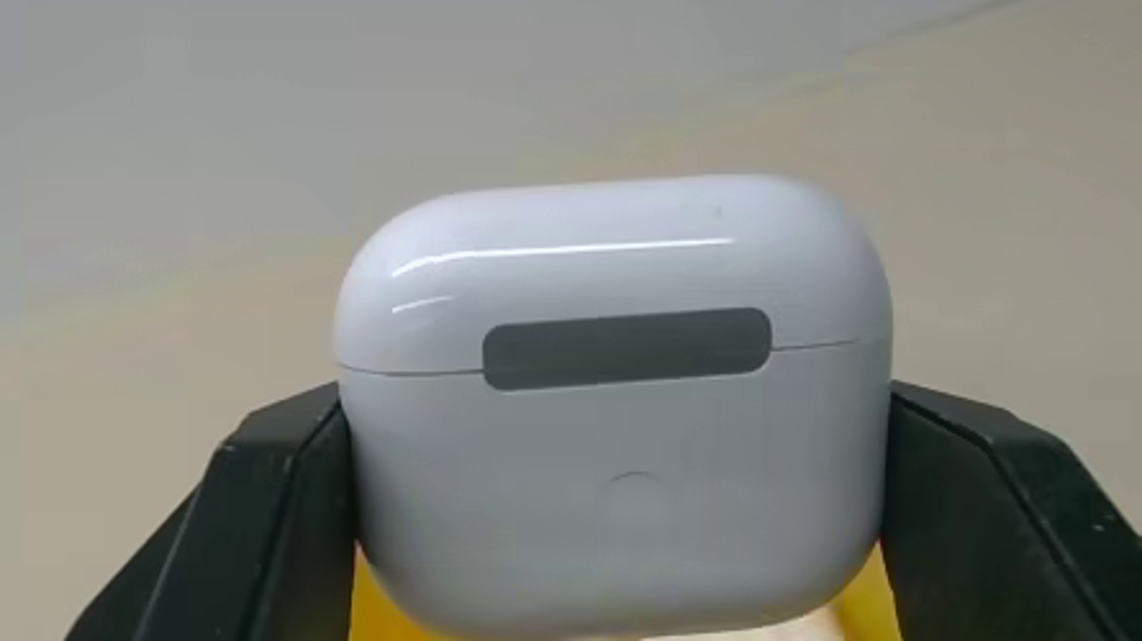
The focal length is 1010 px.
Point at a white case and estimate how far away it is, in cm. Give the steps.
Pixel: (614, 391)
Edge pixels: (353, 426), (888, 391)
Apparent span = √((888 − 353)² + (426 − 391)²) = 536 px
Real span ≈ 4.7 cm
Distance from the camera = focal length × real span / apparent span = 1010 × 4.7 / 536 = 8.9 cm
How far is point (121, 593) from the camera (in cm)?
6.7
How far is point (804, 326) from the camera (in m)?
0.084
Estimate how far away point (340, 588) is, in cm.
8.7
